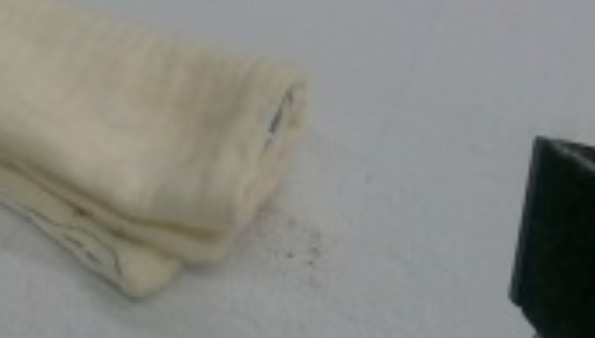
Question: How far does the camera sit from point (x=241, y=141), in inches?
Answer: It's roughly 7.4 inches from the lens.

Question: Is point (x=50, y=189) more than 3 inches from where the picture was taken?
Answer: yes

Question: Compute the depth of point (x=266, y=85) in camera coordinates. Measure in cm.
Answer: Depth: 20.1 centimeters.

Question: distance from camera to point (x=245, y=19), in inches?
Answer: 11.0 inches or so.

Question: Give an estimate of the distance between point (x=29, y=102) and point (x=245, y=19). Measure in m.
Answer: I'd say 0.109 meters.

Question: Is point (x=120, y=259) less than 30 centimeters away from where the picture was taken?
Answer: yes

